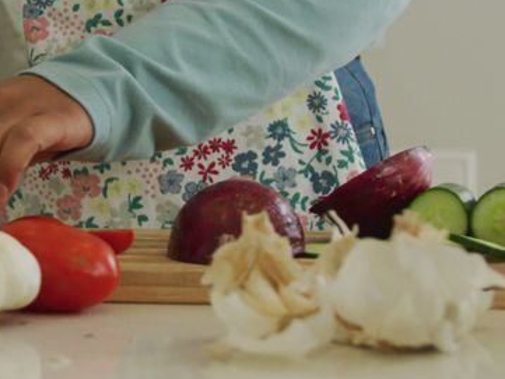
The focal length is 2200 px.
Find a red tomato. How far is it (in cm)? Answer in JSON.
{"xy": [66, 263], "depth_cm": 134.1}
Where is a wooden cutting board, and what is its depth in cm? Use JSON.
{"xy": [188, 287], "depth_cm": 141.2}
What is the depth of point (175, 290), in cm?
141.2
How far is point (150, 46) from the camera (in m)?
1.539
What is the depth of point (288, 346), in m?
1.180
